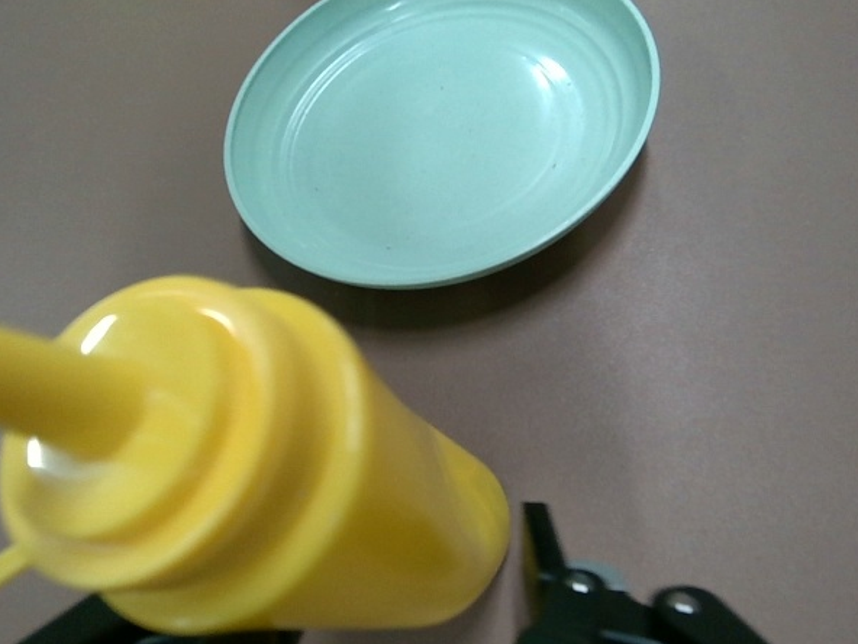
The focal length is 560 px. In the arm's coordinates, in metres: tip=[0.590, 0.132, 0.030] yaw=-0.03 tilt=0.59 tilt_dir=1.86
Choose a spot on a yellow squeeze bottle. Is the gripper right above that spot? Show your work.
Yellow squeeze bottle: pixel (215, 469)
Where the gripper would land: (427, 530)
Offset right in the picture ≈ 0.006 m (measured in the arm's xy plane; from this camera angle, the point appears left of the landing spot)
Offset up in the picture ≈ -0.003 m
Picture right, in the arm's axes = (cos(yaw), sin(yaw)) = (cos(-0.03), sin(-0.03)) = (1.000, -0.030)
Picture up, in the arm's axes = (-sin(yaw), cos(yaw)) = (0.030, 1.000)
Move = offset right × picture right + offset up × picture up = 0.006 × (1.000, -0.030) + (-0.003) × (0.030, 1.000) = (0.006, -0.003) m
Goal = tip + move = (0.590, 0.132) + (0.006, -0.003) = (0.596, 0.129) m
Distance to move = √(0.006² + (-0.003)²) = 0.007 m
Lined up (within 0.02 m)? 0.007 < 0.02, so yes
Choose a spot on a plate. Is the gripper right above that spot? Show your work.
Plate: pixel (434, 124)
Where the gripper would land: (427, 530)
Offset right in the picture ≈ -0.008 m
Offset up in the picture ≈ 0.187 m
Picture right, in the arm's axes = (cos(yaw), sin(yaw)) = (cos(-0.03), sin(-0.03)) = (1.000, -0.030)
Picture up, in the arm's axes = (-sin(yaw), cos(yaw)) = (0.030, 1.000)
Move = offset right × picture right + offset up × picture up = -0.008 × (1.000, -0.030) + 0.187 × (0.030, 1.000) = (-0.002, 0.187) m
Goal = tip + move = (0.590, 0.132) + (-0.002, 0.187) = (0.588, 0.319) m
Distance to move = √((-0.002)² + 0.187²) = 0.187 m
Lined up (within 0.02 m)? 0.187 ≥ 0.02, so no
